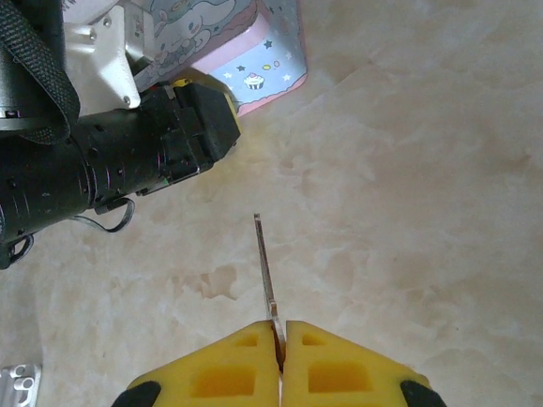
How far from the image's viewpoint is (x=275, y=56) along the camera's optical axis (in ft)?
0.91

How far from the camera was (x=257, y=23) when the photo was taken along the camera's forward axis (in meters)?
0.25

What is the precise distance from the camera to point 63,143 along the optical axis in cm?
19.4

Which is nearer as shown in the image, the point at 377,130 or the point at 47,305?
the point at 377,130

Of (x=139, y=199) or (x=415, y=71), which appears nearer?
(x=415, y=71)

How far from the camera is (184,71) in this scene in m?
0.28

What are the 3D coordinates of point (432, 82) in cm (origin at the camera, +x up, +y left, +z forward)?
(8.0, -10.7, 24.2)

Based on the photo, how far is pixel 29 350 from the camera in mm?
441

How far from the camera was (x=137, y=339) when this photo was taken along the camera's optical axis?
0.33 metres

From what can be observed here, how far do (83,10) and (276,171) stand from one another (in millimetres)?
590

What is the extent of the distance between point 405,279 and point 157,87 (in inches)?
7.85

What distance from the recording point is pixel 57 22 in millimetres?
159

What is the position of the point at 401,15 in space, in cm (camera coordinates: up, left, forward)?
(14.0, -9.7, 27.2)

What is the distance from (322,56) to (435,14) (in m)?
0.09

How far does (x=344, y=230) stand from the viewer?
0.25 metres

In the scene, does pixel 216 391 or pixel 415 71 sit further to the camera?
pixel 415 71

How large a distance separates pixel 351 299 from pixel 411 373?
0.17 metres

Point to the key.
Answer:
(265, 264)
